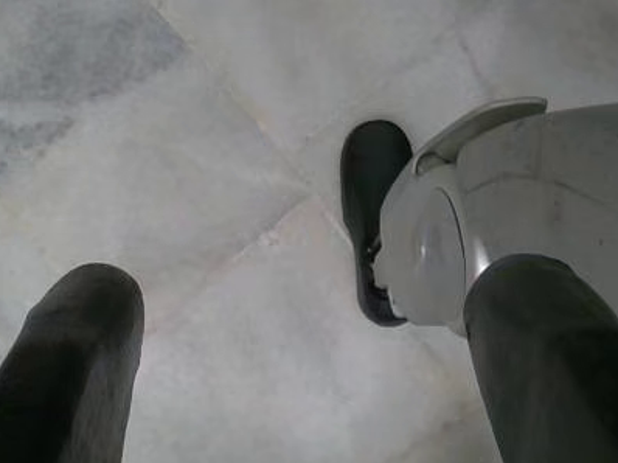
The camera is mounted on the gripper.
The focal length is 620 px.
3D dist the surface at column 517, row 269 to the surface at column 520, row 423 (inches) = 1.0
3D dist the surface at column 250, row 323 to the surface at column 539, row 185 (inches) = 17.4
3D dist the surface at column 6, row 369 to the surface at column 562, row 361 (inches) = 2.5
farther item, the surface at column 517, row 269 vs the surface at column 250, row 323 = surface at column 250, row 323
further back: the surface at column 539, row 185 or the surface at column 562, row 361 = surface at column 539, row 185
the surface at column 6, row 369 depth from viewpoint (inches) = 2.6
foreground pick, the surface at column 520, row 423 vs the surface at column 319, row 128 = surface at column 520, row 423
